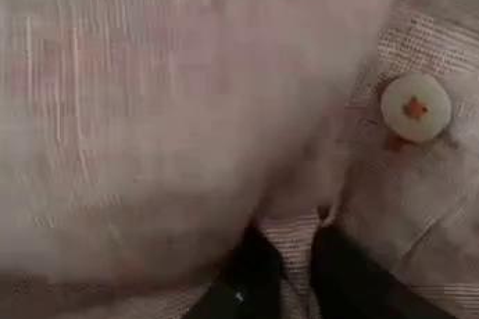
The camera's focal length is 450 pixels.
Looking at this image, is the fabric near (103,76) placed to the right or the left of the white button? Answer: Left
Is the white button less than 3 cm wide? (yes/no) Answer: Yes
